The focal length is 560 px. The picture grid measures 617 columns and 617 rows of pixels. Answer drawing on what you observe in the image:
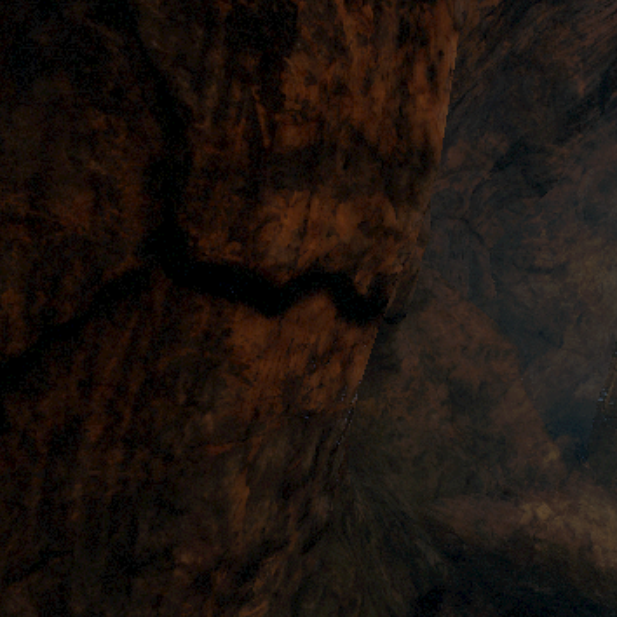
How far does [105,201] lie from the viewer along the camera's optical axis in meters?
1.43

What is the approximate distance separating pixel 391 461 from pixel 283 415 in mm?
2962

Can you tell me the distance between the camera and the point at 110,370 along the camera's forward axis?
1519 mm

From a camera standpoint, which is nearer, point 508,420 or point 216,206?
point 216,206

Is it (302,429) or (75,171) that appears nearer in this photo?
(75,171)

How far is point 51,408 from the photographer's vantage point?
1.49 meters

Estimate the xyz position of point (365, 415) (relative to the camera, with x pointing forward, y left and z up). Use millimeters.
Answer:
(4686, -499, -924)

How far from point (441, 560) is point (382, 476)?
96cm

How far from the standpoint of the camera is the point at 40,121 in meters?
1.40

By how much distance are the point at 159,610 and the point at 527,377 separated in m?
7.41

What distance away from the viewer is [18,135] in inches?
55.4

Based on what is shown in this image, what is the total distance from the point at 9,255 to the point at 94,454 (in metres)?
0.54

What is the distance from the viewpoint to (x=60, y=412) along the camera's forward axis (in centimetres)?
150

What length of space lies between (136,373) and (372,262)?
2.91ft

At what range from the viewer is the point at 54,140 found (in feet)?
4.60

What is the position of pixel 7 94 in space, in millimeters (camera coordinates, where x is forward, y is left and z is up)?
(1411, 669, 477)

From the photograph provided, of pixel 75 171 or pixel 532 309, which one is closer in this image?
pixel 75 171

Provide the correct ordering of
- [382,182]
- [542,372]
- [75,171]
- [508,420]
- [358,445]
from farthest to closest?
[542,372], [508,420], [358,445], [382,182], [75,171]

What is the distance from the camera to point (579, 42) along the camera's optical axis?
556 cm

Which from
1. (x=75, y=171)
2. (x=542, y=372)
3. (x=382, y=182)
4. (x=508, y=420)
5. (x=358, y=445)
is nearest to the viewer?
(x=75, y=171)

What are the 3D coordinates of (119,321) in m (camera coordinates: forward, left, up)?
(1.49, 0.47, -0.04)

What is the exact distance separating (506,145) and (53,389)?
6.53 meters

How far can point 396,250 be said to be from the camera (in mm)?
2052
